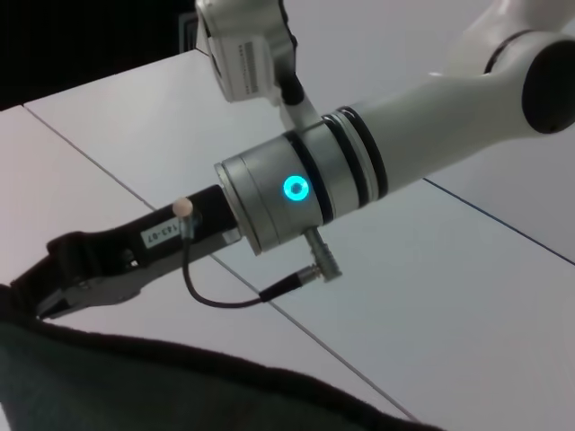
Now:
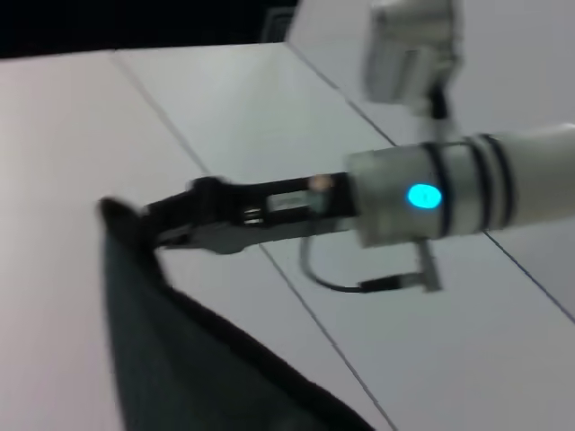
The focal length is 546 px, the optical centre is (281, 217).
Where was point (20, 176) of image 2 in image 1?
out of view
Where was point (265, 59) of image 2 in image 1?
[179, 70]
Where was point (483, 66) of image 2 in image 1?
[389, 27]
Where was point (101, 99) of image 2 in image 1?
[19, 153]
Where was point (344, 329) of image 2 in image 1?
[317, 320]
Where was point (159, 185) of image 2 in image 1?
[99, 225]
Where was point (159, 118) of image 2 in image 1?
[84, 157]
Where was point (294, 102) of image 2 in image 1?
[218, 106]
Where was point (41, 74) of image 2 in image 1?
out of view
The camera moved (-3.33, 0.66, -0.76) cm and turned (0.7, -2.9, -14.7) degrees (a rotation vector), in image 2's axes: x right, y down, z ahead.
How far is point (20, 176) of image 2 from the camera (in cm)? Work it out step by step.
In image 1: out of view, so can't triangulate
Estimated depth ≈ 67.1 cm
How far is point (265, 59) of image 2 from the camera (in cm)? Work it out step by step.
In image 1: (179, 70)
Lens distortion: small
Without the rotation = (179, 70) rotated by (-0.7, 2.9, 14.7) degrees = (247, 61)
Parallax in x = 247 − 265 = -18 px
Pixels from centre = 247 − 281 = -34 px
Depth = (focal length × move right − pixels from centre × move ahead) / parallax = (546 × (-3.33) − (-34) × (-0.76)) / (-18) = (-1818.18 − 25.84) / (-18) = -1844.02 / (-18) = 102.4 cm
